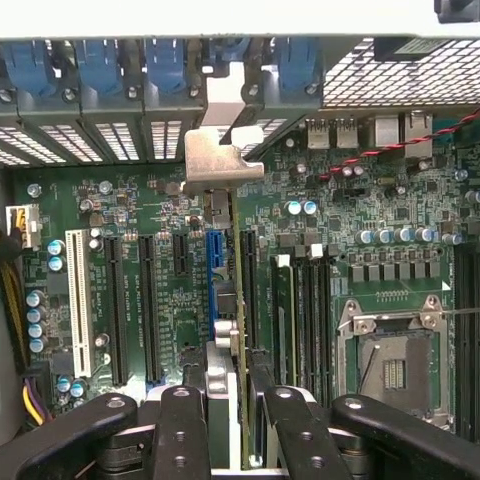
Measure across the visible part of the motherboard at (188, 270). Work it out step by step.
Actual size ≈ 27.6 cm
Endpoints: (23, 264), (454, 281)
Size in the image = √((454 − 23)² + (281 − 264)²) = 431 px
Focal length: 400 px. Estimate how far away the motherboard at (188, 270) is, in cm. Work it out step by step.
Depth = focal length × actual size / size in the image = 400 × 27.6 / 431 = 25.6 cm
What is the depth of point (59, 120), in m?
0.135
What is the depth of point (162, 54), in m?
0.115
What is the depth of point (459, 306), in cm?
25.7
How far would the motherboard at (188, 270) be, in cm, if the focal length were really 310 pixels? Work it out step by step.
Depth = focal length × actual size / size in the image = 310 × 27.6 / 431 = 19.9 cm
